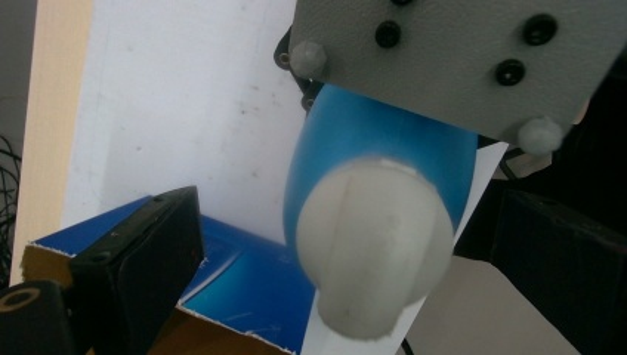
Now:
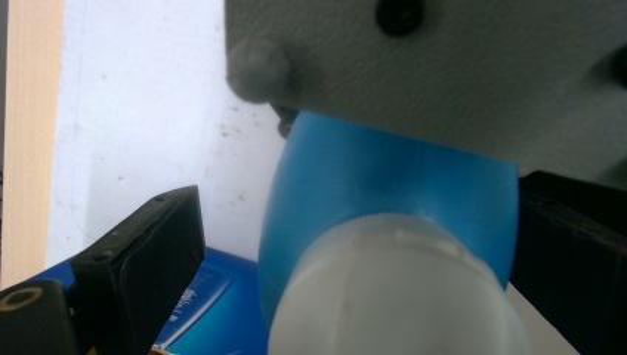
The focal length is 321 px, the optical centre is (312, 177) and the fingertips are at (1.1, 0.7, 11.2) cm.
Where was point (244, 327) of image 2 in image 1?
[254, 294]
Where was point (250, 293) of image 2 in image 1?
[260, 265]
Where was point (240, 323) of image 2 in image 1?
[250, 289]
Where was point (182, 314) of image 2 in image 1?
[196, 276]
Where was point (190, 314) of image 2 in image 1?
[203, 276]
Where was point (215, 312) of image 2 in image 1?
[226, 278]
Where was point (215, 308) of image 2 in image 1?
[226, 274]
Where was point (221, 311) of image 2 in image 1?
[232, 277]
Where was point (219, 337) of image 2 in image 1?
[231, 300]
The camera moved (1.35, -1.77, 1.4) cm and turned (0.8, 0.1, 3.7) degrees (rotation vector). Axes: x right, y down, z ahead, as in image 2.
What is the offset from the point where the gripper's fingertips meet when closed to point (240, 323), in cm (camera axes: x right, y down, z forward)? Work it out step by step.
Same point in image 1: (250, 289)
Lens distortion: small
Corrected for the turn = (250, 289) rotated by (-0.8, -0.1, -3.7) degrees = (257, 298)
Disparity in y = 298 - 323 = -25 px
Pixels from centre = 298 - 177 = 121 px
Depth = (focal length * move down - pixels from centre * move ahead) / disparity = (321 * (-1.77) - 121 * 1.4) / (-25) = (-568.17 - 169.4) / (-25) = -737.57 / (-25) = 29.5 cm
Right of the camera = (x - centre x) * depth / focal length = (240 - 312) * 29.5 / 321 = -6.6 cm
Down from the camera = (y - centre y) * depth / focal length = (323 - 177) * 29.5 / 321 = 13.4 cm
Offset = (right, down, depth) - fingertips = (-6.6, 13.4, 29.5) - (1.1, 0.7, 11.2) = (-7.7, 12.7, 18.3) cm
Is that point where the fingertips would close? no
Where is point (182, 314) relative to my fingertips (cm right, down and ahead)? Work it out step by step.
Same point in image 1: (196, 276)
Lens distortion: small
Corrected for the turn = (196, 276) rotated by (-0.8, -0.1, -3.7) degrees = (202, 288)
Disparity in y = 288 - 314 = -26 px
Pixels from centre = 288 - 177 = 111 px
Depth = (focal length * move down - pixels from centre * move ahead) / disparity = (321 * (-1.77) - 111 * 1.4) / (-26) = (-568.17 - 155.4) / (-26) = -723.57 / (-26) = 27.8 cm
Right of the camera = (x - centre x) * depth / focal length = (182 - 312) * 27.8 / 321 = -11.3 cm
Down from the camera = (y - centre y) * depth / focal length = (314 - 177) * 27.8 / 321 = 11.9 cm
Offset = (right, down, depth) - fingertips = (-11.3, 11.9, 27.8) - (1.1, 0.7, 11.2) = (-12.4, 11.2, 16.6) cm
Is that point where the fingertips would close? no
